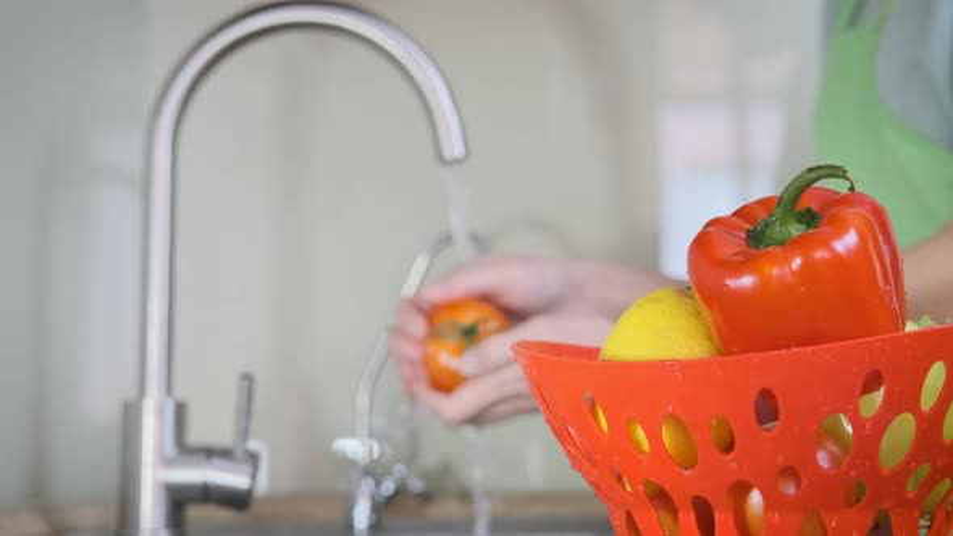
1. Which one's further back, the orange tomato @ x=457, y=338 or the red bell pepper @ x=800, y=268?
orange tomato
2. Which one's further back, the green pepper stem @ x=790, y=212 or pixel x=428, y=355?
pixel x=428, y=355
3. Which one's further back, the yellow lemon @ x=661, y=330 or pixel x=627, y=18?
pixel x=627, y=18
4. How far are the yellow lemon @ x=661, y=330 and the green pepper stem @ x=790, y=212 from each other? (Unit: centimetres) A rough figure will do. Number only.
7
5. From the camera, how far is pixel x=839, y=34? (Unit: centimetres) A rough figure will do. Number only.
155
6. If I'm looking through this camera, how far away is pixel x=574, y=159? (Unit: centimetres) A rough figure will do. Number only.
183
